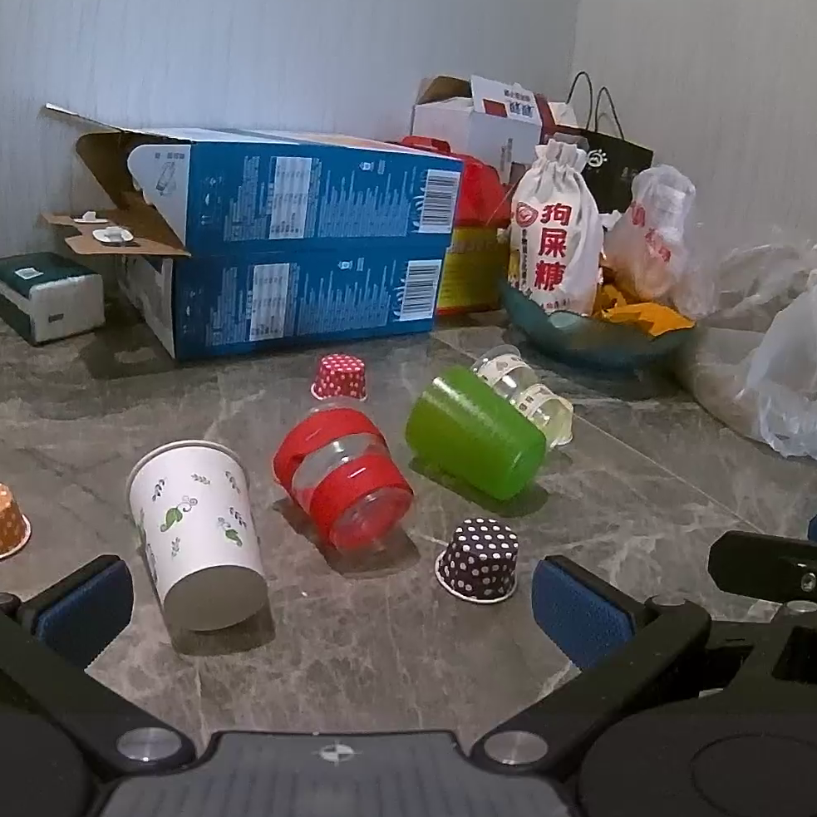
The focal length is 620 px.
- Which side of the white leaf-print paper cup near (199, 533), right or left, should a spoon go if it must sit between the white leaf-print paper cup near (199, 533) and the tissue pack in the picture?
- left
- For which would a laser rangefinder at the camera measure a shorter light flight time: the white leaf-print paper cup near (199, 533) or the tissue pack?
- the white leaf-print paper cup
- If x were measured leftward from the right edge, which of the tissue pack and the image centre would have the higher x, the object or the centre?
- the object
- From the camera's view, to catch the white leaf-print paper cup near (199, 533) before it topples sideways into the green plastic cup near (473, 441), put the support on its right or left side?
- right
- Sorting items by how far they are from the camera, farthest first, does the white leaf-print paper cup near (199, 533) come after the tissue pack?
- yes
